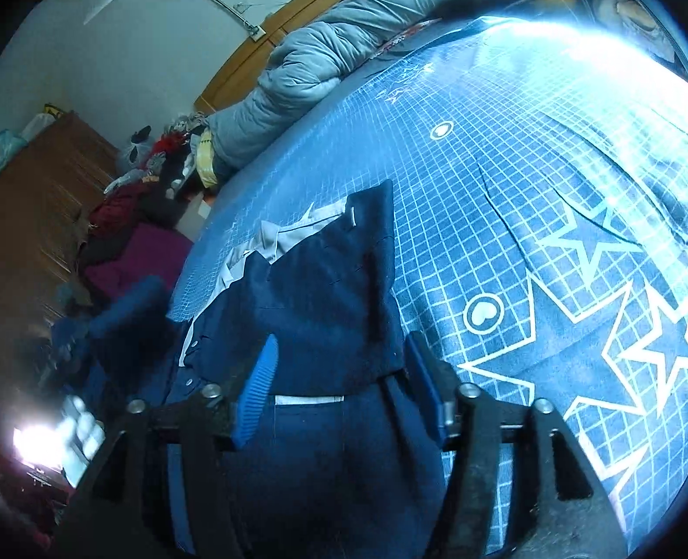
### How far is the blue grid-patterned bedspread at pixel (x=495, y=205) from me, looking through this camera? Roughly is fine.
about 0.17 m

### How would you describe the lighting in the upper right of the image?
Very bright and overexposed.

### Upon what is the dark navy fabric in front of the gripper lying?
The dark navy fabric is lying on the bed.

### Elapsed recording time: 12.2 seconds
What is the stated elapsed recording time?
The stated elapsed recording time is 12.2 seconds.

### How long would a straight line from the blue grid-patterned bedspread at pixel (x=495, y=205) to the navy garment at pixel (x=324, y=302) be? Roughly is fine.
about 0.16 m

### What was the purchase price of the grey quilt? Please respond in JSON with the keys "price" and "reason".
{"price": null, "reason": "The price cannot be determined from the photo."}

